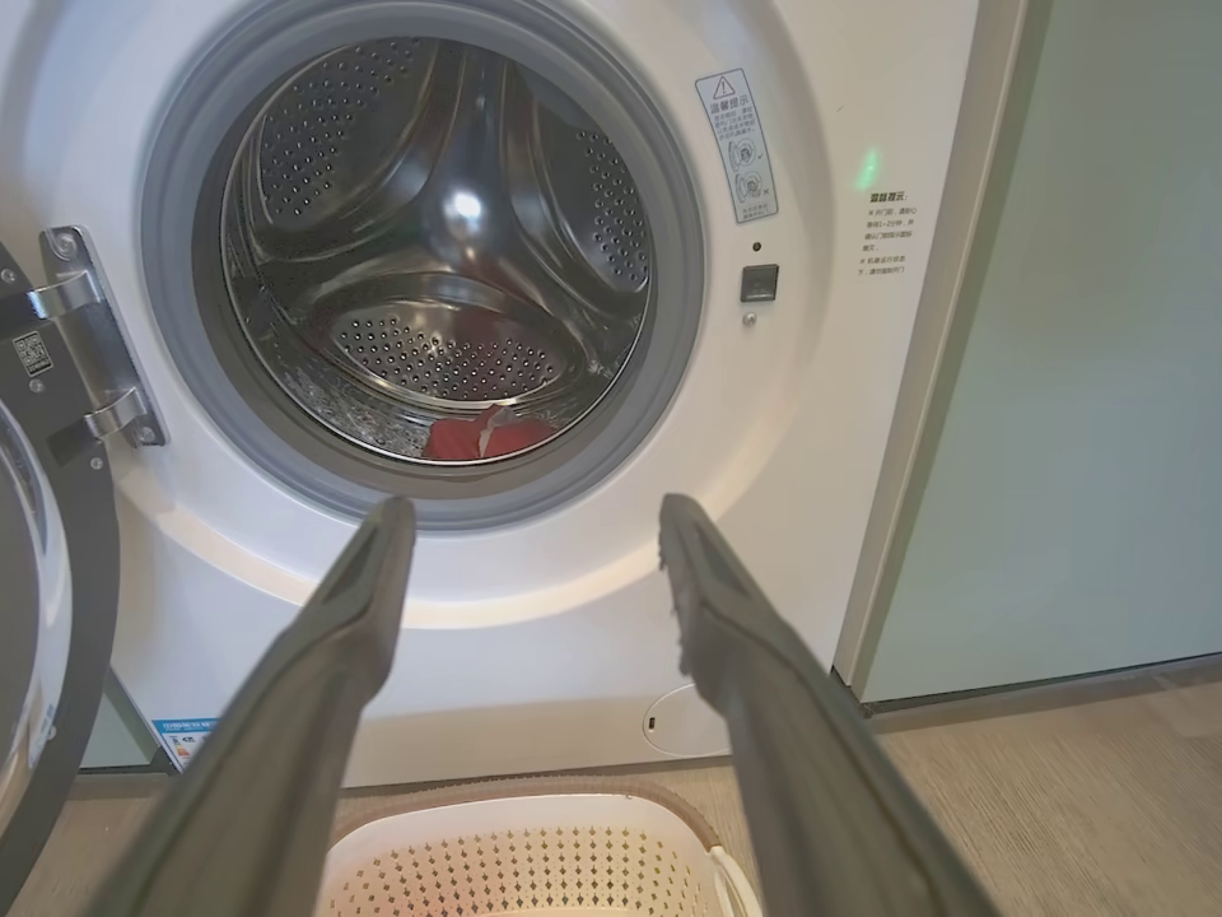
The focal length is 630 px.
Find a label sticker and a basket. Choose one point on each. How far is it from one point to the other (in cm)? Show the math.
Label sticker: pixel (726, 91), depth ≈ 32.6 cm
Basket: pixel (522, 851), depth ≈ 46.9 cm
Difference across the image ≈ 50.8 cm
Depth difference = 46.9 - 32.6 = 14.3 cm
Straight-line distance = √(difference across the image² + depth difference²) = √(50.8² + 14.3²) = 52.8 cm
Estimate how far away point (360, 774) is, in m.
0.568
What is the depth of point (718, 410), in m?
0.420
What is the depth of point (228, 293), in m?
0.379
